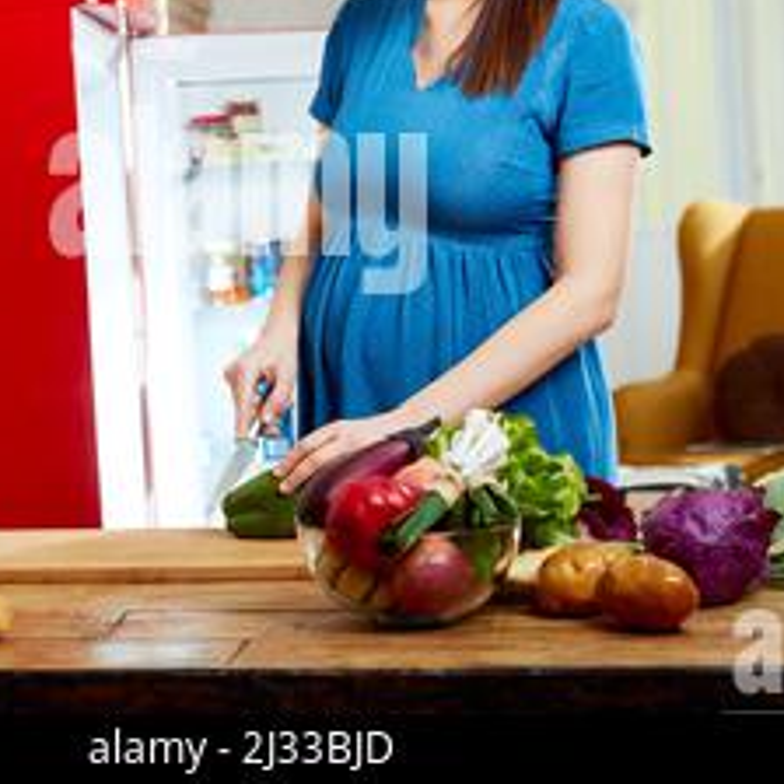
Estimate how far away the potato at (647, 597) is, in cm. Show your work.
Edge pixels: (595, 592), (699, 593)
Actual span ≈ 6.6 cm
Apparent span = √((699 - 595)² + (593 - 592)²) = 104 px
Focal length ≈ 2090 px
Distance = focal length · actual span / apparent span = 2090 · 6.6 / 104 = 132.6 cm
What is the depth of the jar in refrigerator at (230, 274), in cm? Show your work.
Edge pixels: (227, 244), (227, 305)
Actual span ≈ 11.2 cm
Apparent span = 305 - 244 = 61 px
Distance = focal length · actual span / apparent span = 2090 · 11.2 / 61 = 383.7 cm
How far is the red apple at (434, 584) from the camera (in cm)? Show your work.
Edge pixels: (396, 618), (468, 553)
Actual span ≈ 6.2 cm
Apparent span = √((468 - 396)² + (618 - 553)²) = 97 px
Distance = focal length · actual span / apparent span = 2090 · 6.2 / 97 = 133.6 cm
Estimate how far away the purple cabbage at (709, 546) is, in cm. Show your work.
Edge pixels: (639, 526), (775, 526)
Actual span ≈ 9.3 cm
Apparent span = 775 - 639 = 136 px
Distance = focal length · actual span / apparent span = 2090 · 9.3 / 136 = 142.9 cm
